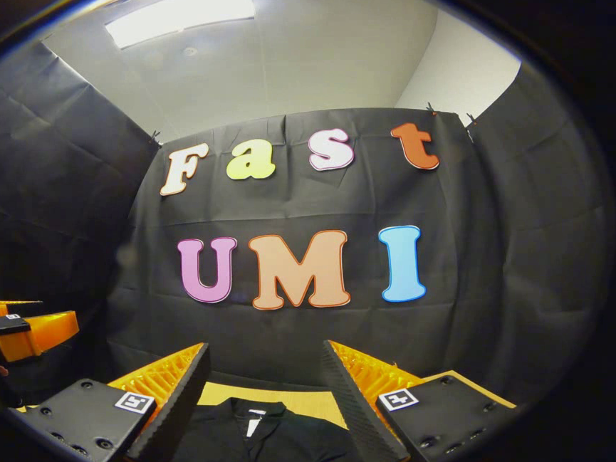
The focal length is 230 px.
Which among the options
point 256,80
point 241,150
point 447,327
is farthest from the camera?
point 256,80

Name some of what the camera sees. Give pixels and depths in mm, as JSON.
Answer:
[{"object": "table", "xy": [312, 407], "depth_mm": 507}]

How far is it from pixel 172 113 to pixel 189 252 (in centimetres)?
194.0

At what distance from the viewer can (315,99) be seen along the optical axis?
6.435ft

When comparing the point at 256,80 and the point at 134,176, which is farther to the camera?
the point at 256,80

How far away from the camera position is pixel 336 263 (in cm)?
82.5

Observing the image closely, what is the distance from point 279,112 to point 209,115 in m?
0.713

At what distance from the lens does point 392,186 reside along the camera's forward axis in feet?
2.905

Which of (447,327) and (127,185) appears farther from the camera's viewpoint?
(127,185)

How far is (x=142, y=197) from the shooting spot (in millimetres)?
1024

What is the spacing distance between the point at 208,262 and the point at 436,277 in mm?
887

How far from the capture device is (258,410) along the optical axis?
1.515 ft

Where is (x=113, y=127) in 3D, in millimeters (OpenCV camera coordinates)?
(-852, -612, 715)

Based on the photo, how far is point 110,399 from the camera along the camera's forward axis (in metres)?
0.039

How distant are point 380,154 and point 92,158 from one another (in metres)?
1.236

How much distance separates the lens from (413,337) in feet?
2.297

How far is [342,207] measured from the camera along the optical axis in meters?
0.888

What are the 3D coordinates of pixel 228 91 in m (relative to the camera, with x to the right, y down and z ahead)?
(-0.625, -1.501, 1.734)
